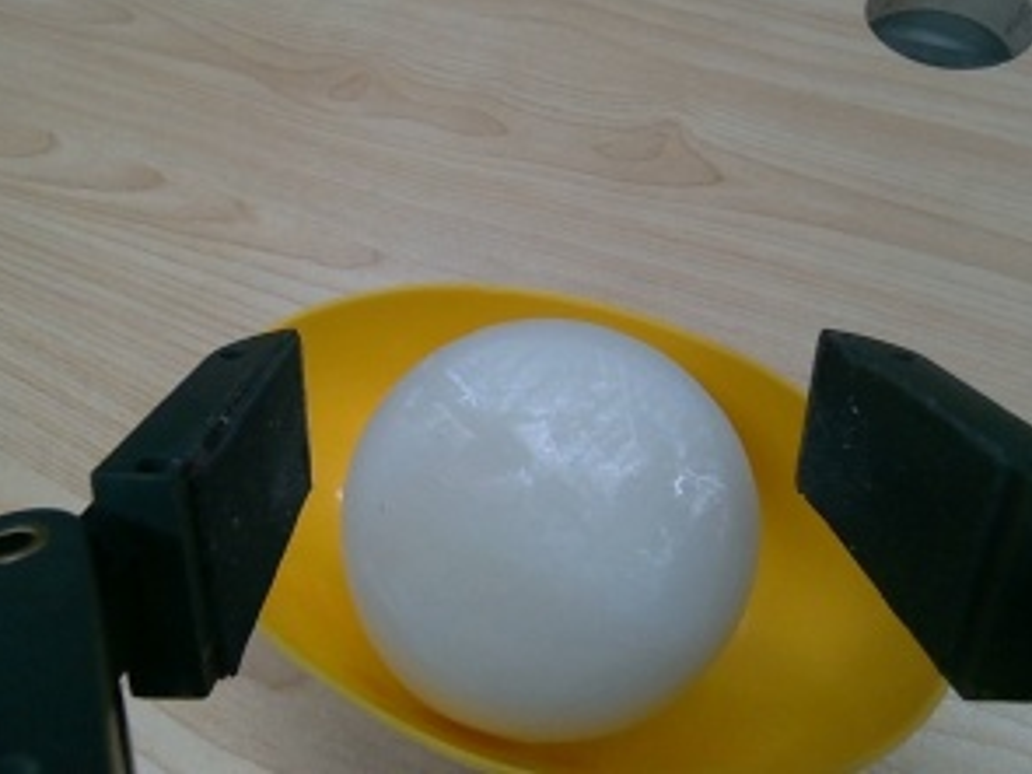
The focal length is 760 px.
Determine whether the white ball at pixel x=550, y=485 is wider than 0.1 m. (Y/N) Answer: N.
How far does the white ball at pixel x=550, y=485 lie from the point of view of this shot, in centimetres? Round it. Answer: About 11 cm.
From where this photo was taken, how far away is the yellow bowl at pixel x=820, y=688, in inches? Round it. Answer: About 5 in.
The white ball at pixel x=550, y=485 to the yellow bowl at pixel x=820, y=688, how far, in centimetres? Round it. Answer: About 5 cm.
